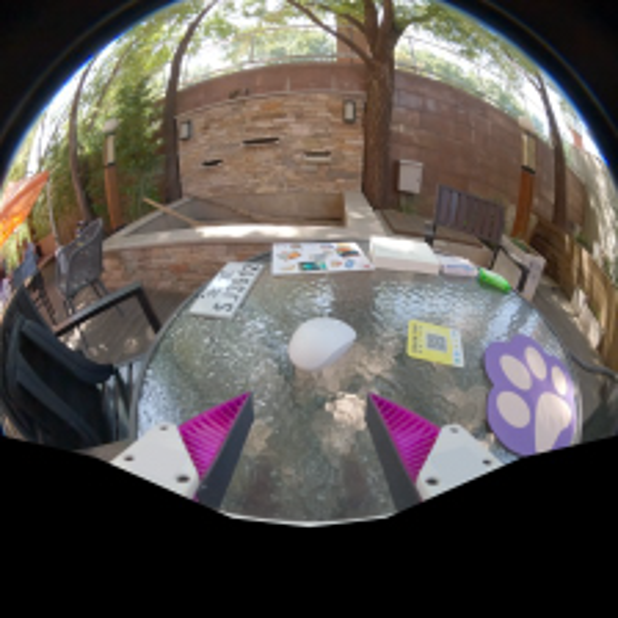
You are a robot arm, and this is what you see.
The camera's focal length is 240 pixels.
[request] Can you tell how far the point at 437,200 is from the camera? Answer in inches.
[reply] The camera is 47 inches from the point at 437,200.
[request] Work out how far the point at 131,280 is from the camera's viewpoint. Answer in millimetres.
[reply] About 1741 millimetres from the camera.
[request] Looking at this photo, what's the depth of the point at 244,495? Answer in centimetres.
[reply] Its depth is about 16 centimetres.
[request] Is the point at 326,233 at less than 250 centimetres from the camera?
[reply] yes
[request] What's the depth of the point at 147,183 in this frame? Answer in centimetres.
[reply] Looks like 245 centimetres.
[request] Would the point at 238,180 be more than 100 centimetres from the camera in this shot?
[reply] yes
